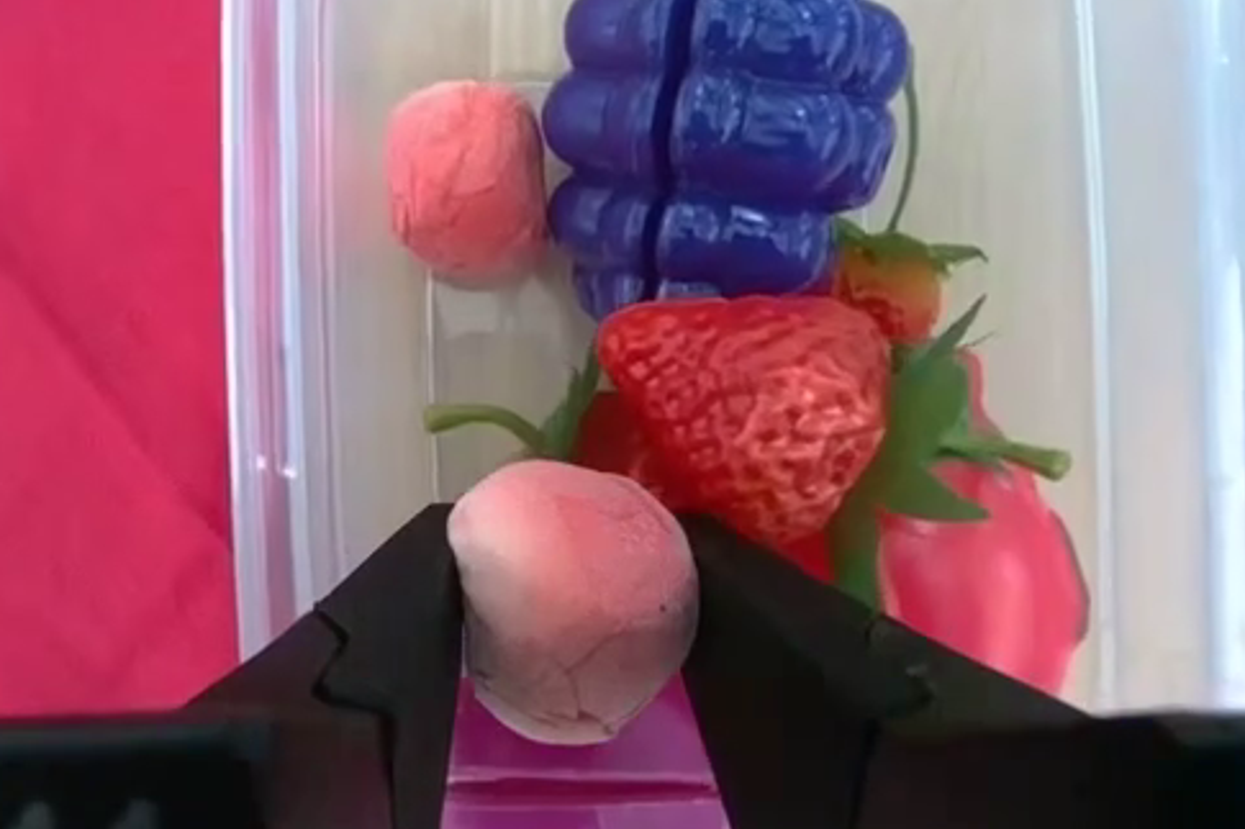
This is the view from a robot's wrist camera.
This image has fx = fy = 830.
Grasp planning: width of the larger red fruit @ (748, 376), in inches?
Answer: 1.1 in
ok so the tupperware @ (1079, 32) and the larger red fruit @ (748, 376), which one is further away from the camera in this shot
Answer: the tupperware
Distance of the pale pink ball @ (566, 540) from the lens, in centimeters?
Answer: 8.5 cm
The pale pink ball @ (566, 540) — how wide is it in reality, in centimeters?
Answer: 2.4 cm
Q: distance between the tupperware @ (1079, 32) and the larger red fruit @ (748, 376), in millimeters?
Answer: 118 mm
